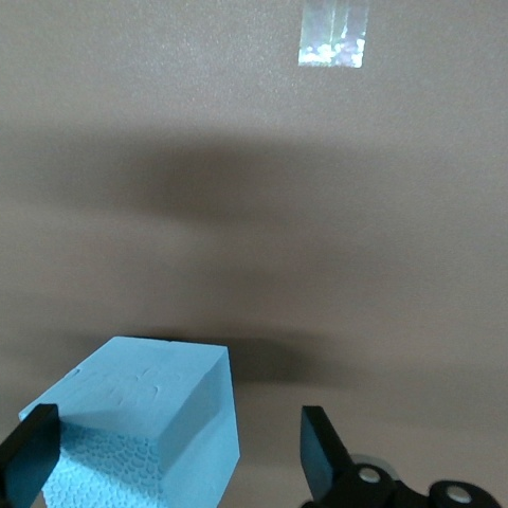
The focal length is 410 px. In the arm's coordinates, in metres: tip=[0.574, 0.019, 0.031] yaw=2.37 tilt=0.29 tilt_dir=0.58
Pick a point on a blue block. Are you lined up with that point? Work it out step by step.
Blue block: pixel (146, 406)
Going straight down, the gripper lands at: (181, 413)
Gap right in the image ≈ -0.011 m
Gap up in the image ≈ 0.013 m
Image right, in the arm's axes = (cos(yaw), sin(yaw)) = (cos(2.37), sin(2.37)) = (-0.717, 0.697)
Image up, in the arm's axes = (-sin(yaw), cos(yaw)) = (-0.697, -0.717)
Move = gap right × image right + gap up × image up = -0.011 × (-0.717, 0.697) + 0.013 × (-0.697, -0.717) = (-0.001, -0.017) m
Goal = tip + move = (0.574, 0.019) + (-0.001, -0.017) = (0.573, 0.002) m
Distance to move = √((-0.001)² + (-0.017)²) = 0.017 m
Lined up (within 0.02 m)? 0.017 < 0.02, so yes
